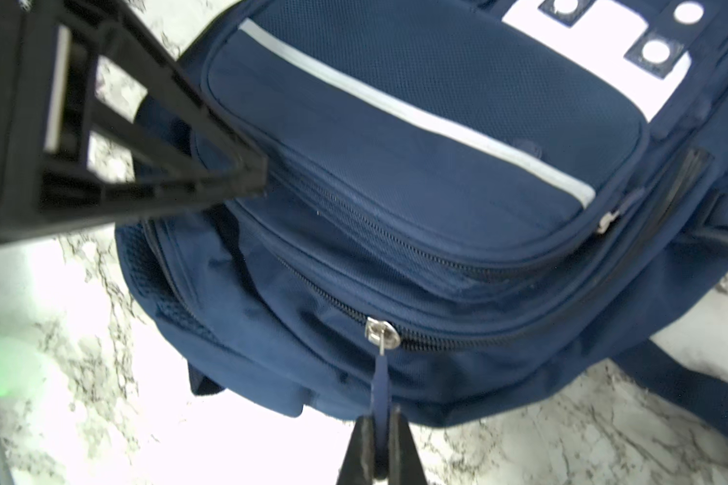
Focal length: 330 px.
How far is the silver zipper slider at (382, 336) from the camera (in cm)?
13.2
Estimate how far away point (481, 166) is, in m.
0.137
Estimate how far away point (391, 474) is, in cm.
7.2
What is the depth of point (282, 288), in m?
0.149
